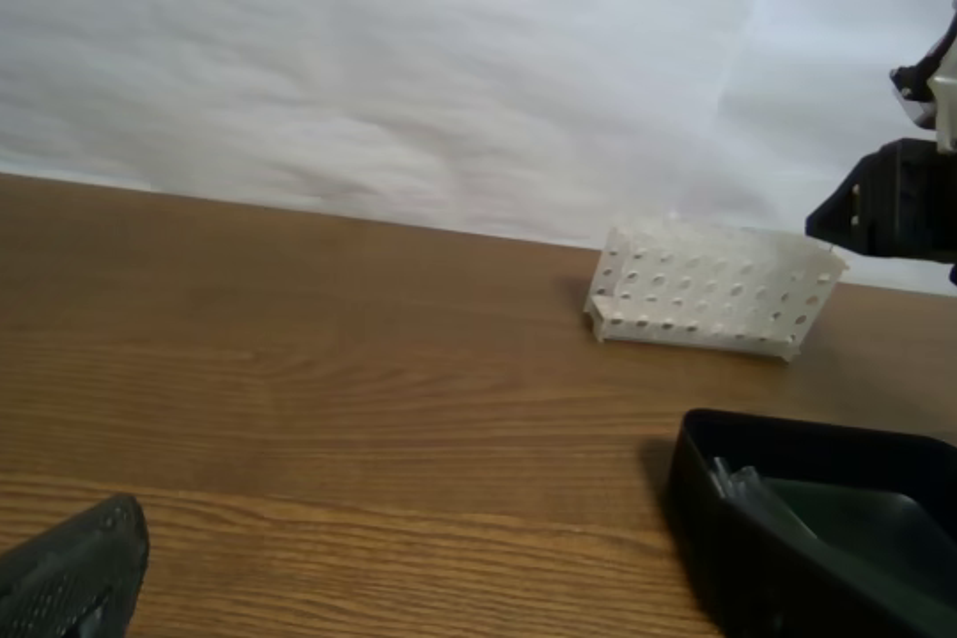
How much is the width of the perforated white rack @ x=700, y=284, in centimeters?
Answer: 10.3 centimeters
The perforated white rack @ x=700, y=284 length, in centimeters?
Answer: 18.6 centimeters
what depth is the perforated white rack @ x=700, y=284 at
Report lengths in centimeters.
Answer: 46.2 centimeters
